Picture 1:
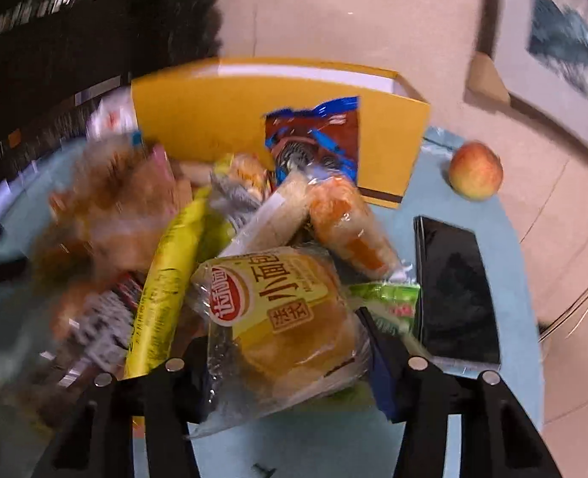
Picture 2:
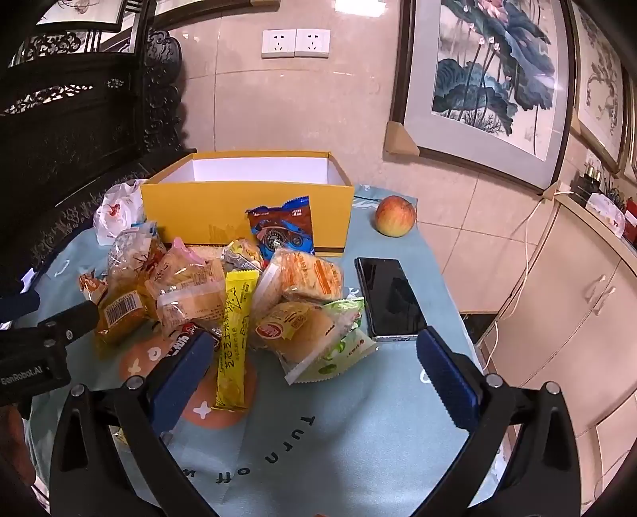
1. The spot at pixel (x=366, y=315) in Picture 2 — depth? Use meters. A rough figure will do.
~0.29 meters
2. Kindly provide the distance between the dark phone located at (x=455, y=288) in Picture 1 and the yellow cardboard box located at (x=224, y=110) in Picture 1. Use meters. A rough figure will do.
~0.27 meters
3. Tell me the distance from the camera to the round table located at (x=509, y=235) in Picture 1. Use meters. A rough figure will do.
~0.25 meters
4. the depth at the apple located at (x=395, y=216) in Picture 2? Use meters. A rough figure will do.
~0.42 meters
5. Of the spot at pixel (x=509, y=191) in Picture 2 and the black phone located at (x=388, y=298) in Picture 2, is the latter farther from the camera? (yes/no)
No
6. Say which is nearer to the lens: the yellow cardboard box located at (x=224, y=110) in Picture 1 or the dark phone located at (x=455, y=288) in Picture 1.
The dark phone
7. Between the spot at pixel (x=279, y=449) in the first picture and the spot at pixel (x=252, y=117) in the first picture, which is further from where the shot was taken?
The spot at pixel (x=252, y=117) in the first picture
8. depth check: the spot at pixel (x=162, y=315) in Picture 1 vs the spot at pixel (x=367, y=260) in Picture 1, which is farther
The spot at pixel (x=367, y=260) in Picture 1
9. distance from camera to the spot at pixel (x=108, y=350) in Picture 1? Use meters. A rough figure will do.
~0.11 meters
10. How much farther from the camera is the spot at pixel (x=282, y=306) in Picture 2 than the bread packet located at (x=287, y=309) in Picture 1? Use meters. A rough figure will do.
0.13 meters
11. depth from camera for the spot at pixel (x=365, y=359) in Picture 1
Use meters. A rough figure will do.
~0.09 meters
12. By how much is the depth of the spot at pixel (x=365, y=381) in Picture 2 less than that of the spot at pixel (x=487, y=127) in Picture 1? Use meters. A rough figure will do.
0.19 meters
